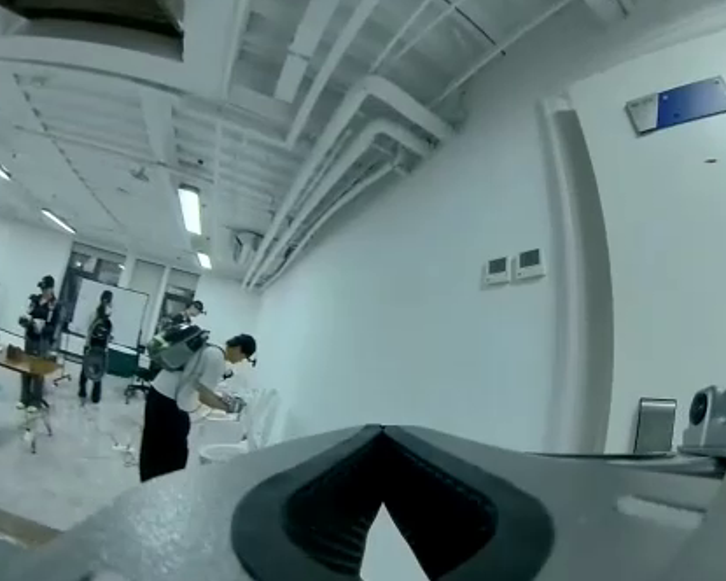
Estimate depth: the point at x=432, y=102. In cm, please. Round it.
111 centimeters
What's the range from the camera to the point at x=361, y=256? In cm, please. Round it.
162 centimeters
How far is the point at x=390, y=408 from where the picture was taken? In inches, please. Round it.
40 inches
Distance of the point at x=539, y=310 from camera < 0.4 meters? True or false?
False
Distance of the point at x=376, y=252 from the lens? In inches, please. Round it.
58 inches
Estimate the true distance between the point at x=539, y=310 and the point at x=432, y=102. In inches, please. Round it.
43 inches
